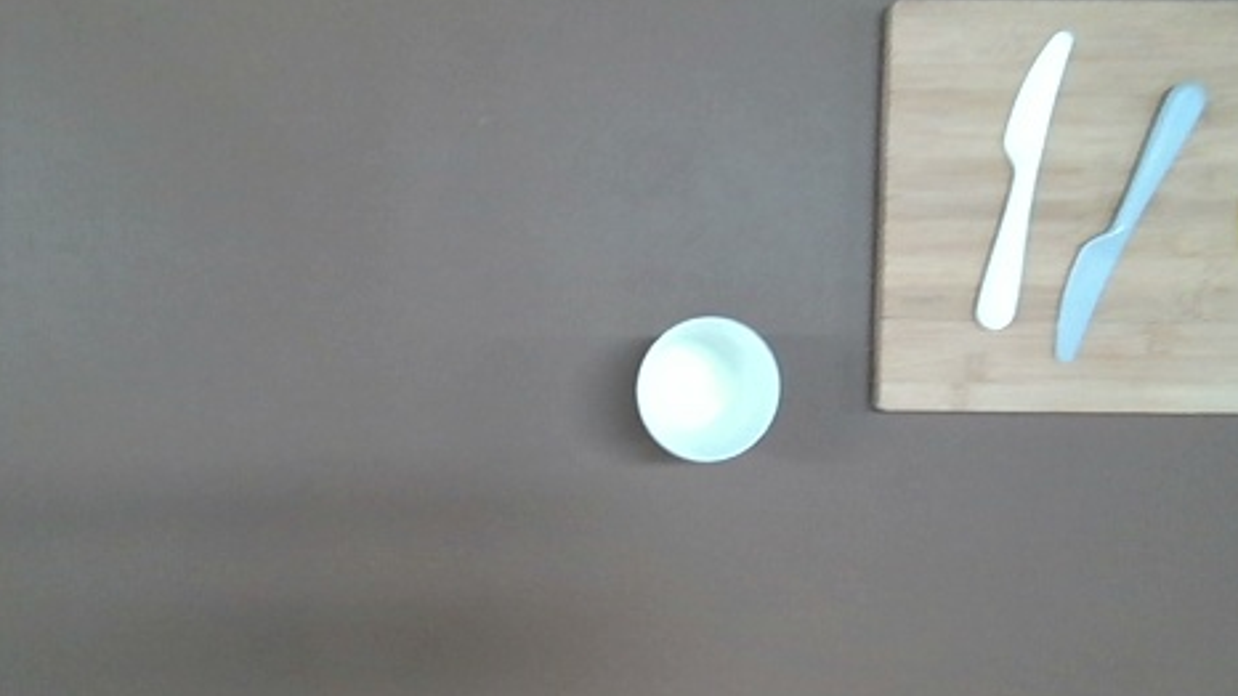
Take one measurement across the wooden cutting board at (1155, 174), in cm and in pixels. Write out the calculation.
Real size ≈ 23.8 cm
Opposite edges: (1154, 409), (1157, 0)
Size in pixels = √((1157 - 1154)² + (409 - 0)²) = 409 px
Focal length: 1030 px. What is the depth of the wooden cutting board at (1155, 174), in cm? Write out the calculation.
Depth = focal length · real size / size in pixels = 1030 · 23.8 / 409 = 59.9 cm
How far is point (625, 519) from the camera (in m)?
0.640
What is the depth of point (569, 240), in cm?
62.1
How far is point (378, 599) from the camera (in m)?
0.647
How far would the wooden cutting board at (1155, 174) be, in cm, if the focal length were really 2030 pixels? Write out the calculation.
Depth = focal length · real size / size in pixels = 2030 · 23.8 / 409 = 118.1 cm
